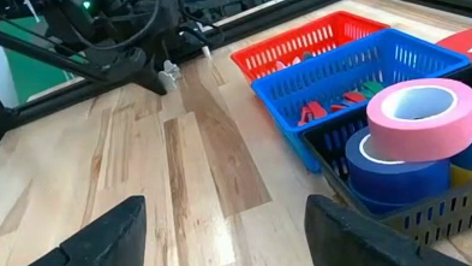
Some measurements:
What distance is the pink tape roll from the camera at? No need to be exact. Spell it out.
twenty-five centimetres
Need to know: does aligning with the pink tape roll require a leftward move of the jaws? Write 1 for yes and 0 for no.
0
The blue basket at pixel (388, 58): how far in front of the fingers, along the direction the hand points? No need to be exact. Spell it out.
thirty-one centimetres
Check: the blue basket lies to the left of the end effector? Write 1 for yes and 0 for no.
0
